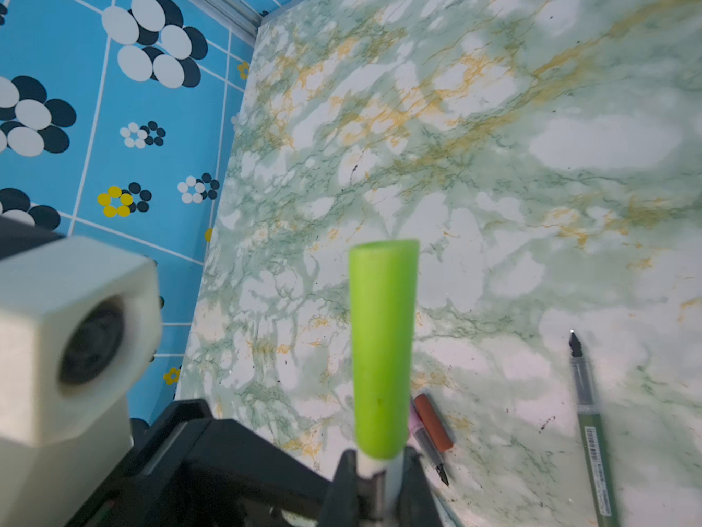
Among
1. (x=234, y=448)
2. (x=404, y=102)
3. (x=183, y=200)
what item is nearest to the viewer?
(x=234, y=448)

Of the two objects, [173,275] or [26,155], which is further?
[173,275]

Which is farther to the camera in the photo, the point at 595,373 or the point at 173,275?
the point at 173,275

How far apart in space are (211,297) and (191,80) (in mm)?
363

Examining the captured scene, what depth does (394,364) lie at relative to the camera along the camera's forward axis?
6.7 cm

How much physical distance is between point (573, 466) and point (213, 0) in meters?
0.779

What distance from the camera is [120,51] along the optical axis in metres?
0.566

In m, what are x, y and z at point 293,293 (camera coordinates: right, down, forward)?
(-0.066, 0.034, 0.425)

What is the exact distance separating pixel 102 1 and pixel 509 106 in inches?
24.01

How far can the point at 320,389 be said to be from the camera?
0.365 metres

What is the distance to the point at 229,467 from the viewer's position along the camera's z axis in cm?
11.6

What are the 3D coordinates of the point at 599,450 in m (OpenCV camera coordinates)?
(0.141, 0.099, 0.188)

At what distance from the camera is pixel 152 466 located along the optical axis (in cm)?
11.7

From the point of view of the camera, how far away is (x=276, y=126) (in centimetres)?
52.5

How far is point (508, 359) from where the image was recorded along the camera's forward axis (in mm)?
240

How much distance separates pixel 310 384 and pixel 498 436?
203mm

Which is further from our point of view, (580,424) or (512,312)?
(512,312)

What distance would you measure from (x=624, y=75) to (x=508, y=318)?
168 millimetres

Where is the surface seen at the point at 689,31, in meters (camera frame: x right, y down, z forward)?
(0.205, -0.132, 0.200)

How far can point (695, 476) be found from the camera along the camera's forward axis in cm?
16.6

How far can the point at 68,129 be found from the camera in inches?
21.09

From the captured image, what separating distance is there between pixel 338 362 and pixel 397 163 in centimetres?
19.5

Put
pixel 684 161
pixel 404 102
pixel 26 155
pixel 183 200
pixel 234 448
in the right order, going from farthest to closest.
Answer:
pixel 183 200 > pixel 26 155 > pixel 404 102 > pixel 684 161 > pixel 234 448
